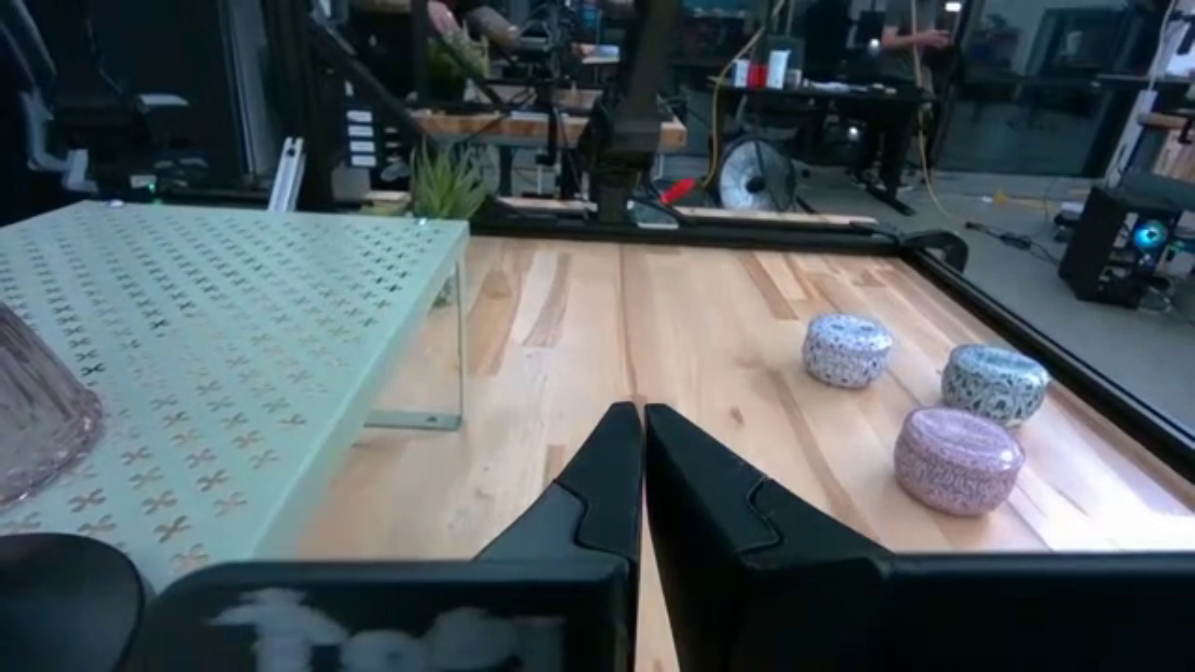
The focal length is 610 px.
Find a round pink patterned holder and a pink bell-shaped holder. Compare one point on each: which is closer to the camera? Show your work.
Round pink patterned holder: pixel (960, 456), depth ≈ 32.7 cm
Pink bell-shaped holder: pixel (51, 411), depth ≈ 15.5 cm
Depths: 15.5 < 32.7
Answer: pink bell-shaped holder
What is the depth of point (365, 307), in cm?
23.3
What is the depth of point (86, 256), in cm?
26.7
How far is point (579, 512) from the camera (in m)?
0.067
